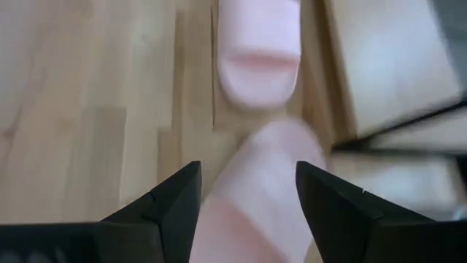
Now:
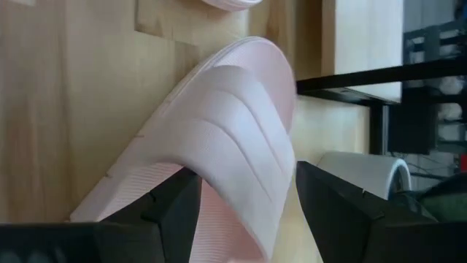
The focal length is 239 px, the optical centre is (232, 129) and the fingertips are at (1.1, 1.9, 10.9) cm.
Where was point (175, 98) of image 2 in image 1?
[227, 167]
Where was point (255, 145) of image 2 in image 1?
[273, 187]
